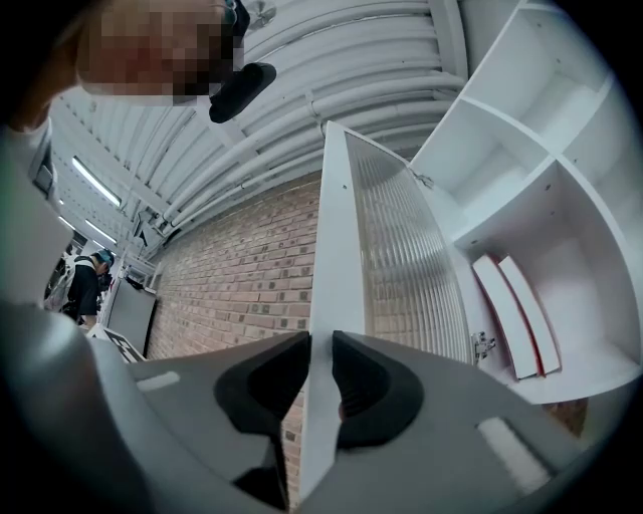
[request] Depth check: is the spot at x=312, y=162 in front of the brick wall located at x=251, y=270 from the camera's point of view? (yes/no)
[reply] No
